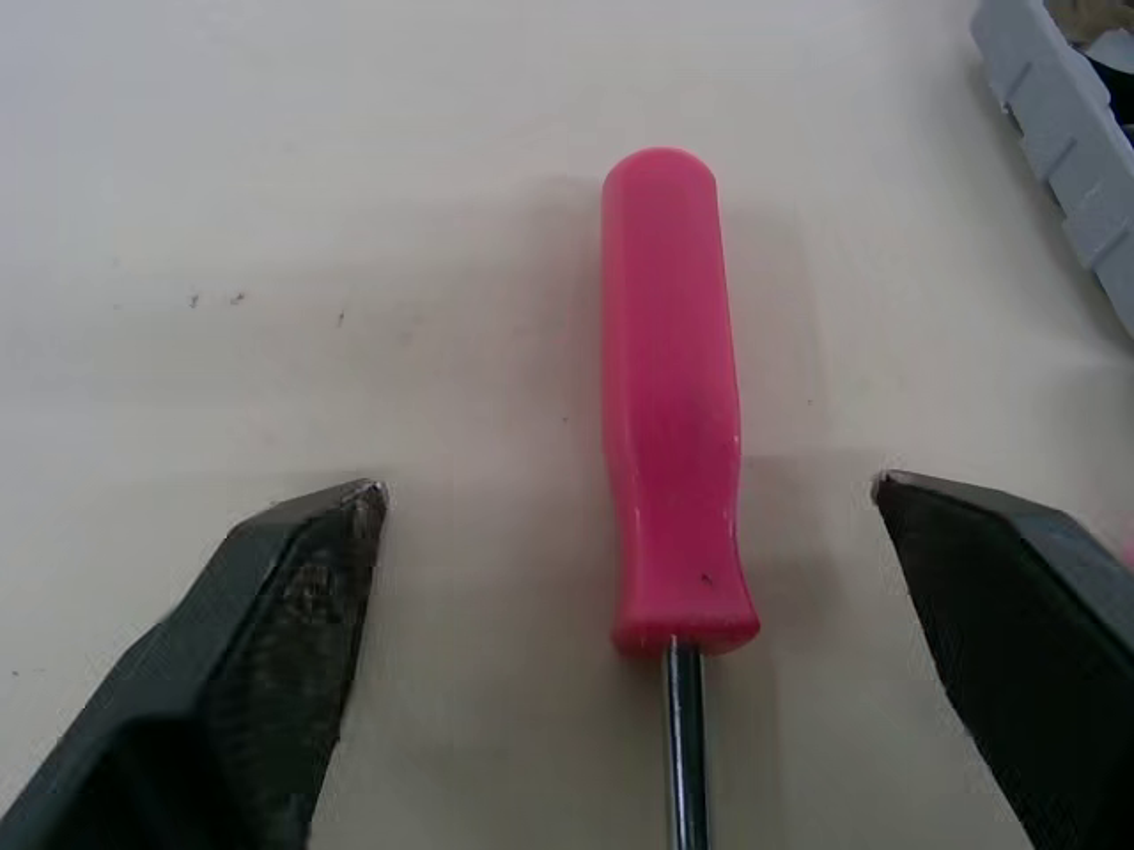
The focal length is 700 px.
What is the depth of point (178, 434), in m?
0.102
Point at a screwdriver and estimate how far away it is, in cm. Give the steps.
Position in the image: (670, 399)
Edge pixels: (615, 502), (735, 496)
Size in pixels = sqrt((735 - 615)^2 + (502 - 496)^2) = 120 px
True size ≈ 1.6 cm
Depth = focal length * true size / size in pixels = 700 * 1.6 / 120 = 9.3 cm
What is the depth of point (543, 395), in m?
0.110
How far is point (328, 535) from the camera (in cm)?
8.0
